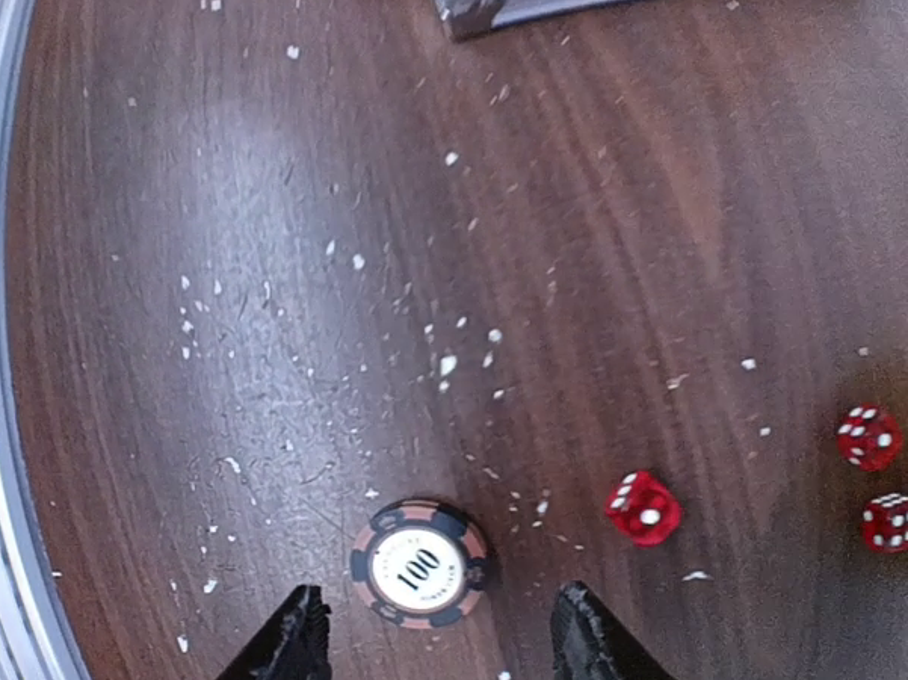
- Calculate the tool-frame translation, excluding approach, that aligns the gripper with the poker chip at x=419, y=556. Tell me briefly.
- You'd move 5 mm left and 26 mm down.
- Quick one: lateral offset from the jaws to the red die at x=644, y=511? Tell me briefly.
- Looks like 54 mm right.
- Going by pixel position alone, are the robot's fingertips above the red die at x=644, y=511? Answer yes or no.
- No.
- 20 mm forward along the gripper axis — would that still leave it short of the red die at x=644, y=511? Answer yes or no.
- Yes
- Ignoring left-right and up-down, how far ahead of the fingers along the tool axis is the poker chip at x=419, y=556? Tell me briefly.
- 38 mm in the pointing direction.
